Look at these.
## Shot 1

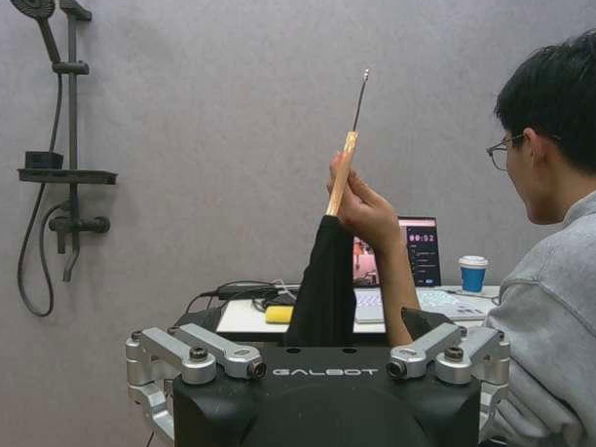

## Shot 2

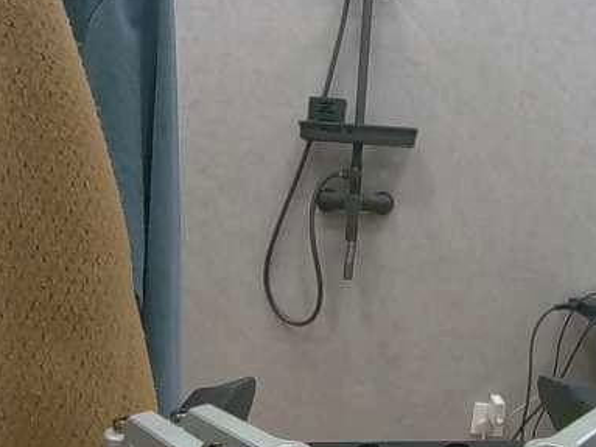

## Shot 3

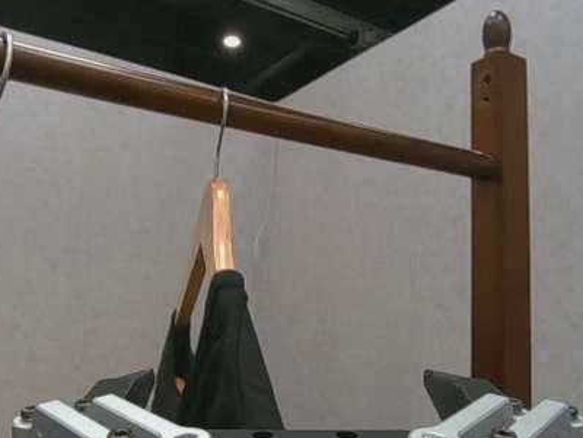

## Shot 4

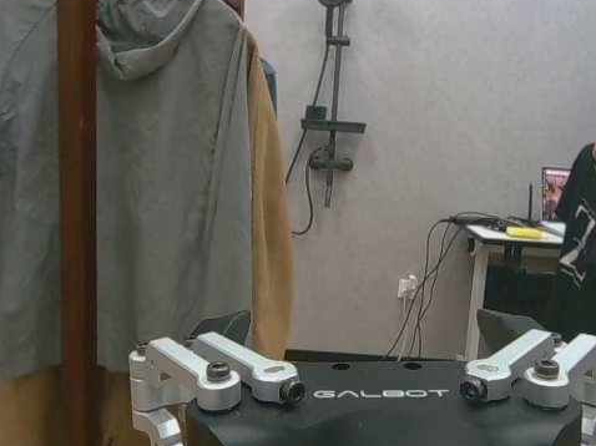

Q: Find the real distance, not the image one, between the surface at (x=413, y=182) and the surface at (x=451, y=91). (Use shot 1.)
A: 359 millimetres
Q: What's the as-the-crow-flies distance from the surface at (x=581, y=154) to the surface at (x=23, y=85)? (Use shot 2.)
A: 1341 millimetres
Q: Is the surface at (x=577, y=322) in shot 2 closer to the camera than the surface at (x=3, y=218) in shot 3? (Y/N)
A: N
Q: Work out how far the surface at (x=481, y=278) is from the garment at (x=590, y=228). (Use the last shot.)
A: 682 millimetres
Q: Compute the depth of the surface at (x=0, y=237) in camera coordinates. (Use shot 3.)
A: 986 millimetres
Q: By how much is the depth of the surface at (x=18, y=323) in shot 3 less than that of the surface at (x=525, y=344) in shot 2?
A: 391 millimetres
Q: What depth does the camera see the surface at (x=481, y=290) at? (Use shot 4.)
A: 1769 millimetres
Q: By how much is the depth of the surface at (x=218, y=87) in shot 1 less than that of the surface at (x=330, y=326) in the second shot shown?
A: 299 millimetres
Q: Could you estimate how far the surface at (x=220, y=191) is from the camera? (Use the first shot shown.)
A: 1165 millimetres
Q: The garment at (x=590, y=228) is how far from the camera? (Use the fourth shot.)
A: 1112 millimetres
